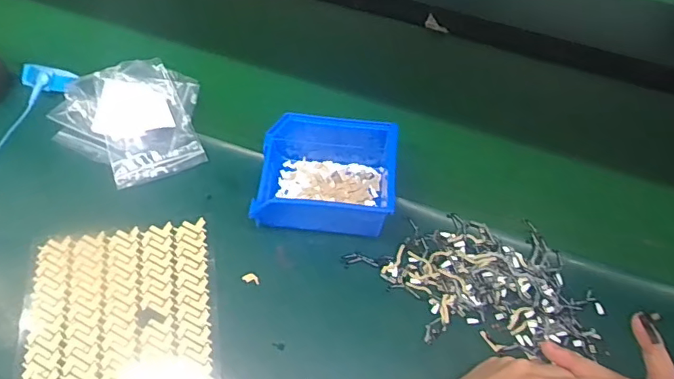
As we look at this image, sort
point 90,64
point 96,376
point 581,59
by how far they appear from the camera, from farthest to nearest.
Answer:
point 581,59 → point 90,64 → point 96,376

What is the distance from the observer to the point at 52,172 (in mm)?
581

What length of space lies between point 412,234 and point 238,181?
19.4 cm

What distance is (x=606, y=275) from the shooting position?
0.52 metres

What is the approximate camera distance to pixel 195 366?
477 millimetres

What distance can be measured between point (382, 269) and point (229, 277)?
0.15 meters

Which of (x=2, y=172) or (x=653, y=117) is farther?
(x=653, y=117)

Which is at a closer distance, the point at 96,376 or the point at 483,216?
the point at 96,376

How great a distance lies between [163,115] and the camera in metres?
0.60

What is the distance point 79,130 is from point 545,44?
2.008 ft

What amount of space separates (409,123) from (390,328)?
0.792ft

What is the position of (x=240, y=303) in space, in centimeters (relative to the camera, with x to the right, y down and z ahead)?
(-9.3, 11.1, 50.7)

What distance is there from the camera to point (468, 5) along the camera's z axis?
85.1 centimetres

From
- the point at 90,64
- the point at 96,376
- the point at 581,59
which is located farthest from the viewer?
the point at 581,59

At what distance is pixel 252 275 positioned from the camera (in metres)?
0.52

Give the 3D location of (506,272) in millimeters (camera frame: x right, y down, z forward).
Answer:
(172, 84, 531)

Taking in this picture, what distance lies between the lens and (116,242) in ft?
1.75

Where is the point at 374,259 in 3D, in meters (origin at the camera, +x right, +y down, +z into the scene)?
(0.038, 0.071, 0.534)

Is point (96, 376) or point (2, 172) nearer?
point (96, 376)

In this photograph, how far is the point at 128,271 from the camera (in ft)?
1.70

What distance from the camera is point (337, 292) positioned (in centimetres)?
52.0

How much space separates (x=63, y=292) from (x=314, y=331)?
244 mm

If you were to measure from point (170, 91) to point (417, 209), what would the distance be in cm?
31.5
